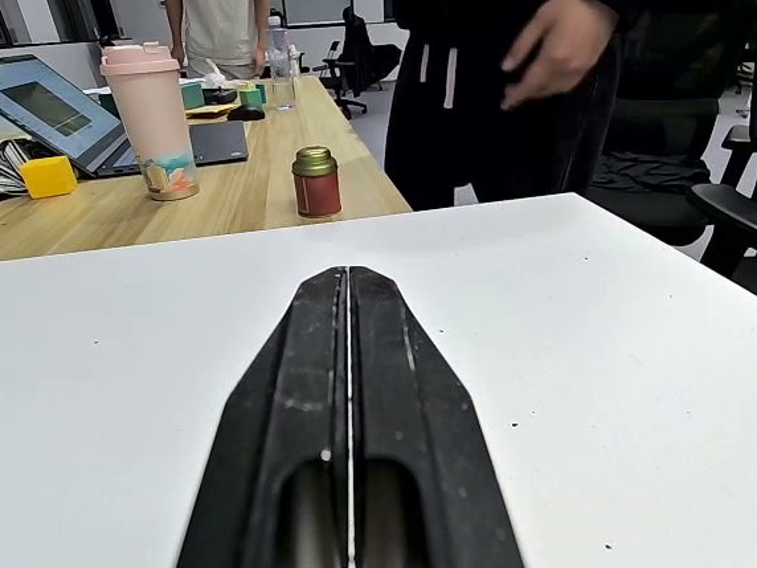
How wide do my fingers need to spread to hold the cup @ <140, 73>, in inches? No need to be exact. approximately 3 inches
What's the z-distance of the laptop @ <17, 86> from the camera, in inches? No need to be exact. approximately 28 inches
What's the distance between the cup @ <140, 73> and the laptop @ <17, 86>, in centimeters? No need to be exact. approximately 40 centimeters
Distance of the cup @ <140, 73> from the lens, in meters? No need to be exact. approximately 0.48 meters
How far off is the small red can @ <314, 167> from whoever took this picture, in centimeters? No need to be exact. approximately 47 centimeters
